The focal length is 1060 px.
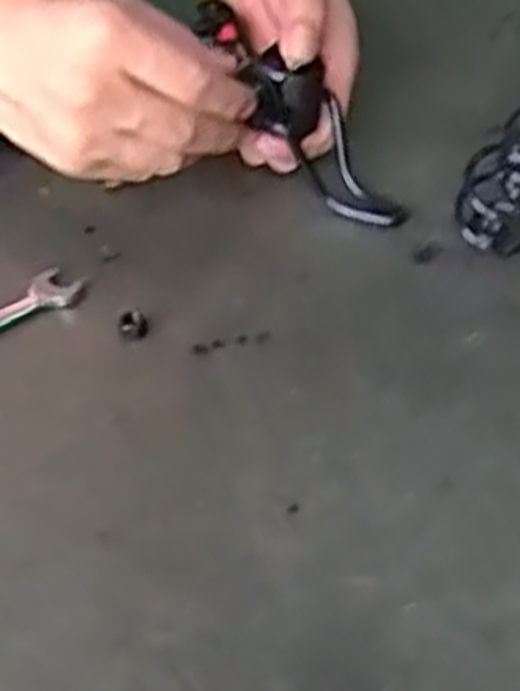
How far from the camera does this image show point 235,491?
44.9 cm

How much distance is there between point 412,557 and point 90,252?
0.816 ft

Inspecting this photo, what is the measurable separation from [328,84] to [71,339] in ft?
0.655

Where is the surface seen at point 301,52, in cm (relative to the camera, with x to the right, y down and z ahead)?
(2.1, -15.2, 59.7)

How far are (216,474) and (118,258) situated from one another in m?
0.162

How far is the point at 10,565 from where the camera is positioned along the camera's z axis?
41.6cm

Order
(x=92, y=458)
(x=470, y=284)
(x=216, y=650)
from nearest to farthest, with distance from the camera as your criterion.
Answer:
(x=216, y=650)
(x=92, y=458)
(x=470, y=284)

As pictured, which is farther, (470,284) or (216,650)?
(470,284)

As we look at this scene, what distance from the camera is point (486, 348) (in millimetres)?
522

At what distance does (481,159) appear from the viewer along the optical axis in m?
0.567

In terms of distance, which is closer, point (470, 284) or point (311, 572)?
point (311, 572)

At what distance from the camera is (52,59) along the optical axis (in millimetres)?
520

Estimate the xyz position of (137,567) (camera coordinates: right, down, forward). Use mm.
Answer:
(-49, 89, 417)

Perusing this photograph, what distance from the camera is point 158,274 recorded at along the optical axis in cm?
56.5

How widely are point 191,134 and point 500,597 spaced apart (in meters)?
0.275

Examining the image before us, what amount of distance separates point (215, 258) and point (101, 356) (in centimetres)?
9.5

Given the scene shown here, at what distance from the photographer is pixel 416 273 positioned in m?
0.570

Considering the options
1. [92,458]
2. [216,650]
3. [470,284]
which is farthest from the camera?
[470,284]

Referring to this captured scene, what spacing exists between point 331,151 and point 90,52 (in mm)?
156

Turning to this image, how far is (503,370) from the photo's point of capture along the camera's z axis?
0.507m

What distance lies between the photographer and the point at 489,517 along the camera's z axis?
44.1 cm

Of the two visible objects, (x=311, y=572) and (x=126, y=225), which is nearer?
(x=311, y=572)

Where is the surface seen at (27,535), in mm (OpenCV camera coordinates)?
(-96, 78, 429)
